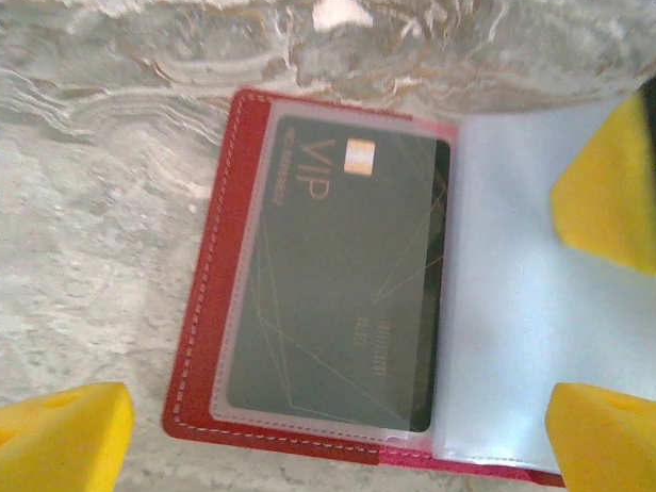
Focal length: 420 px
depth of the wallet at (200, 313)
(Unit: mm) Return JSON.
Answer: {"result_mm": 119}
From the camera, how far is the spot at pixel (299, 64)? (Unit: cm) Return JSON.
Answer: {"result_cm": 14.6}
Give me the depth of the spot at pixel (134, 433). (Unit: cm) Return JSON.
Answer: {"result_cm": 11.3}
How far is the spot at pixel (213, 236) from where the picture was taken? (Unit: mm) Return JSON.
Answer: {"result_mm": 125}
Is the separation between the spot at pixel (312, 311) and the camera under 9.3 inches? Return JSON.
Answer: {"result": true}
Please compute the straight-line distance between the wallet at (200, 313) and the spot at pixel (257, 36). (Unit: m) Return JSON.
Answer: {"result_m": 0.098}
